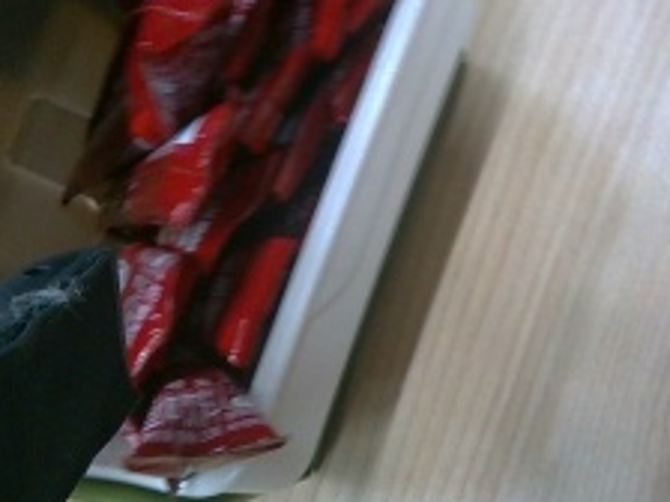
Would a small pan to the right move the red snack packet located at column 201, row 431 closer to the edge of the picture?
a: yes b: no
a
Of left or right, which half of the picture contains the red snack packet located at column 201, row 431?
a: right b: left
b
